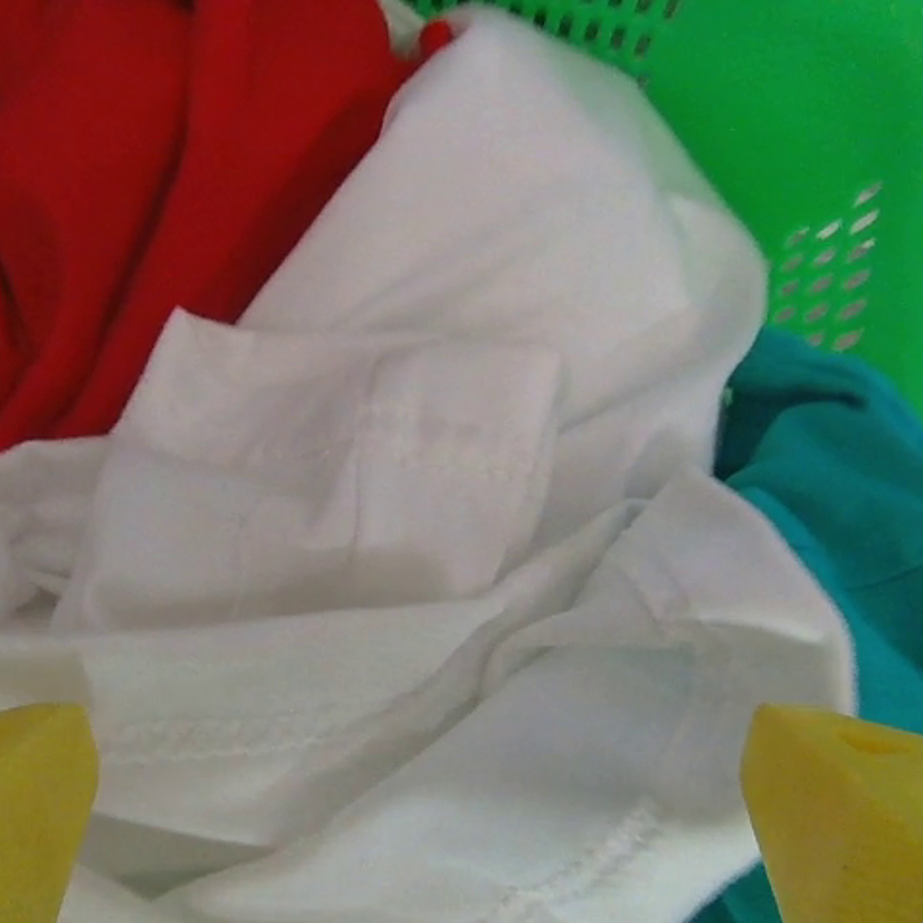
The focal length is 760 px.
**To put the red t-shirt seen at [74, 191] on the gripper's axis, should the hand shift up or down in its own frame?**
To aim directly at the red t-shirt seen at [74, 191], the end effector must shift, in its own frame, up.

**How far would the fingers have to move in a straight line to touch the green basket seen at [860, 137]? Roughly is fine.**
The straight-line distance between the gripper tips and the green basket seen at [860, 137] is 17 cm.

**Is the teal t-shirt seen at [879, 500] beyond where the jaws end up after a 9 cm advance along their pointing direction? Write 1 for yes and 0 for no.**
0

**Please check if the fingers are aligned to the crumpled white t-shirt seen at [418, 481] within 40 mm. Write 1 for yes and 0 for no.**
1

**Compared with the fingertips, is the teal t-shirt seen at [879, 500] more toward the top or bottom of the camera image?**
The teal t-shirt seen at [879, 500] is nearer the top of the camera image than the fingertips.

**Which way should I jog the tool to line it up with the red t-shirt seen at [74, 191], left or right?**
To center on the red t-shirt seen at [74, 191], the arm must translate left.

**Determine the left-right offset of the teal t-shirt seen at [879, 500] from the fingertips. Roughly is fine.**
The lateral move that lines the hand up with the teal t-shirt seen at [879, 500] is 8 cm to the right.

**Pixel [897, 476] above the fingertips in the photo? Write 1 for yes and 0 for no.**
1.

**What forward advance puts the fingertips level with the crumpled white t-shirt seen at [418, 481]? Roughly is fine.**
The forward offset of the crumpled white t-shirt seen at [418, 481] from the gripper's fingertips along the tool axis is 4 cm.

